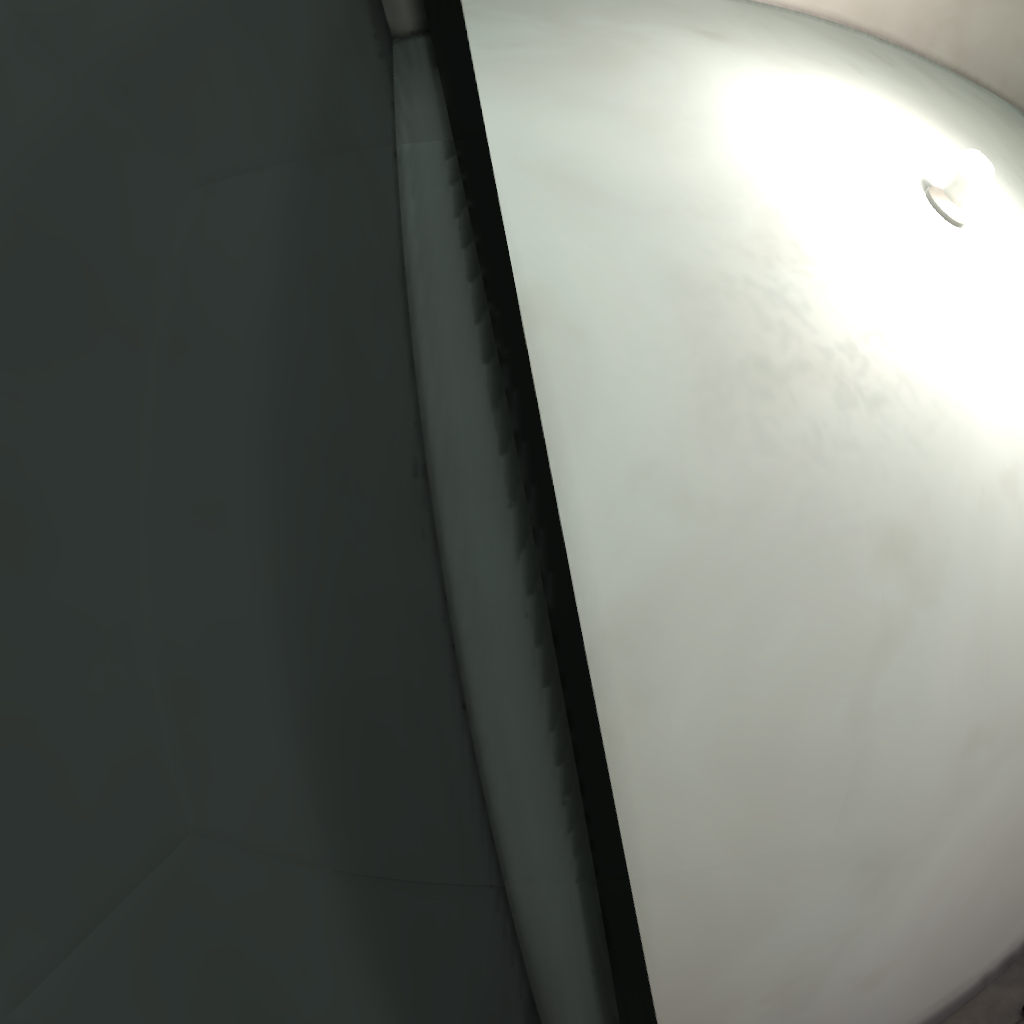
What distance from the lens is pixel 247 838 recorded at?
0.103 metres

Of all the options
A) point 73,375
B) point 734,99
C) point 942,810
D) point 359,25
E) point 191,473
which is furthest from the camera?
point 734,99

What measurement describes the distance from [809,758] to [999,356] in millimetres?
614

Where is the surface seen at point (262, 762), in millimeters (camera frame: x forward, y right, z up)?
(125, -81, -81)

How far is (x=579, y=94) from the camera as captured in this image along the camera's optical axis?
51.9 cm

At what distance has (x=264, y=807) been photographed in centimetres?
11.7

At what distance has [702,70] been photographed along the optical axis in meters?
0.533

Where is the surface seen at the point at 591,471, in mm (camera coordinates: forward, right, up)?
(397, 67, 34)

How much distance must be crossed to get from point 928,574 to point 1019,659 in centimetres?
21.9

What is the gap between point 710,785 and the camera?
1.096 feet

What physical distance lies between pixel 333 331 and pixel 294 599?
0.593 feet

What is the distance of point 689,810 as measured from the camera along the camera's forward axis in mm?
331

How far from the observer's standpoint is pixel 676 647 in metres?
0.362

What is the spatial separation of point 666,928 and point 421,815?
285mm

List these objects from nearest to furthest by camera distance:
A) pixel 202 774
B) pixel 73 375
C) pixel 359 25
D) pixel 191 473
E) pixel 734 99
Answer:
1. pixel 73 375
2. pixel 202 774
3. pixel 191 473
4. pixel 359 25
5. pixel 734 99

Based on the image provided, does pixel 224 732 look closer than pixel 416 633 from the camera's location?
Yes

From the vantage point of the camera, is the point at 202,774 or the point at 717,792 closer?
the point at 202,774

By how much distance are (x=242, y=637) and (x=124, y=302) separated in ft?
0.362

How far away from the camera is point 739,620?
1.188ft

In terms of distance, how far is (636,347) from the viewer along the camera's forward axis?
1.374ft

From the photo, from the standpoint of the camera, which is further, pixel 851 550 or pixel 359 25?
pixel 359 25

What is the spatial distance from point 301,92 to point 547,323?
0.303m

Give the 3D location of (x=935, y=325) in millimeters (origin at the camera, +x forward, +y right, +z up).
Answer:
(405, 544, 240)
